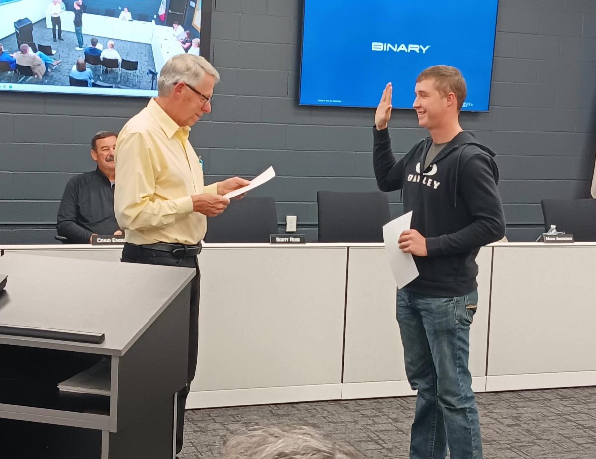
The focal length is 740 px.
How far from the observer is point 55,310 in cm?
135

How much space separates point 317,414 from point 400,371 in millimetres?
487

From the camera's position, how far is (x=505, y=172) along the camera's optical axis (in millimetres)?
5465

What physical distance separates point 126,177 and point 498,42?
3.71 meters

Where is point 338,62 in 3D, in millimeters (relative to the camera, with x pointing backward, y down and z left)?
(-4965, -1125, -275)

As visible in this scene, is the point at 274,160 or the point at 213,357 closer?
the point at 213,357

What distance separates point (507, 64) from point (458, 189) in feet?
11.2

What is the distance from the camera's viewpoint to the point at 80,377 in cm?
142

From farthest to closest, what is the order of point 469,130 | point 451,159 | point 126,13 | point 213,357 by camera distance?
1. point 469,130
2. point 126,13
3. point 213,357
4. point 451,159

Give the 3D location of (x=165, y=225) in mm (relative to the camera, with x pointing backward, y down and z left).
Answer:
(-2426, -13, 435)

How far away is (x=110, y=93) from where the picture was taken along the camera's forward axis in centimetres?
456

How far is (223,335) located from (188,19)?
2.26 metres

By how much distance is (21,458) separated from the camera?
1.65 metres

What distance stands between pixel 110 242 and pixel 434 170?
1532 mm

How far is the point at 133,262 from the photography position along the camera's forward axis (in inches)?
99.6

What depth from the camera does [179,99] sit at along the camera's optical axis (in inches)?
98.4

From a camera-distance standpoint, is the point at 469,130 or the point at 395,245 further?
the point at 469,130

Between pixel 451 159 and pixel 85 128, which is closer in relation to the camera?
pixel 451 159

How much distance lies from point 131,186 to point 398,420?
166cm

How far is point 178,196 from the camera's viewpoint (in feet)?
8.20

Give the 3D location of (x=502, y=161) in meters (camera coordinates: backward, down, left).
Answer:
(-5.44, -0.51, -1.51)

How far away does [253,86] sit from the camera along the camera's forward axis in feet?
16.1

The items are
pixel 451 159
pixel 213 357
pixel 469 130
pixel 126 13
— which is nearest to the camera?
pixel 451 159
